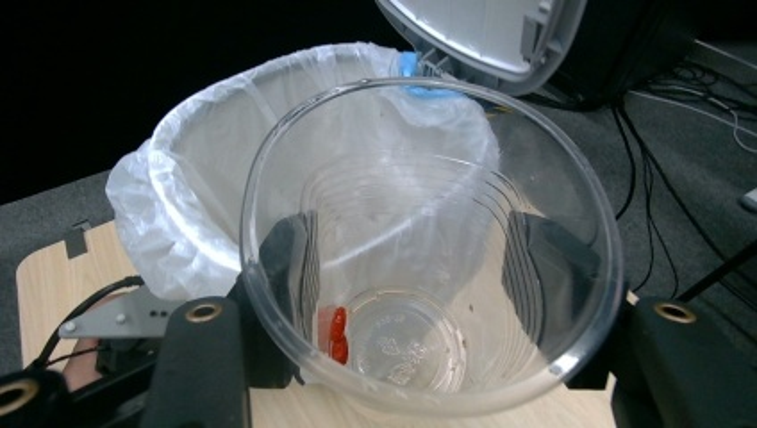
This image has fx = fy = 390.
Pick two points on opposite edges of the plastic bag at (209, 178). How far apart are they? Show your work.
Physical size ~ 20.7 cm
Endpoints: (137, 271), (313, 48)
Size in pixels = sqrt((313 - 137)**2 + (271 - 48)**2) = 284 px
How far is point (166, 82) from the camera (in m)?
1.221
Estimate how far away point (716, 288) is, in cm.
112.8
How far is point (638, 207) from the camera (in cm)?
130.0
